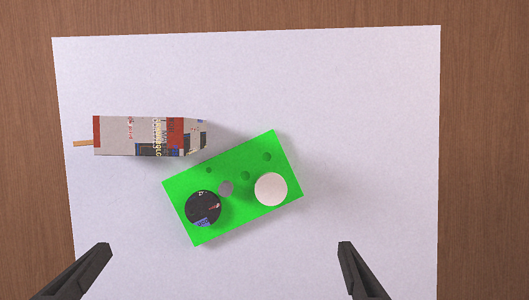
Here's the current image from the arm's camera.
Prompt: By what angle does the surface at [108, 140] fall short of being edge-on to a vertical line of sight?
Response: 90 degrees.

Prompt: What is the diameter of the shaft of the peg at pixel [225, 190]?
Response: 2cm.

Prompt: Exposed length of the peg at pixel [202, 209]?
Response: 1cm.

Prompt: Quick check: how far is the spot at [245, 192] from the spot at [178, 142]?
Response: 14cm.

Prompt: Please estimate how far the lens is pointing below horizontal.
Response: 85 degrees.

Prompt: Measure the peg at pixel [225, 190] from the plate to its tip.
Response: 2cm.

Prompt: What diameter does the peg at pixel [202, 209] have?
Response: 5cm.

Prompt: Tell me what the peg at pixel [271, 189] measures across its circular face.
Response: 4cm.

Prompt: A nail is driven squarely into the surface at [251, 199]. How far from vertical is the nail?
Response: 0 degrees.

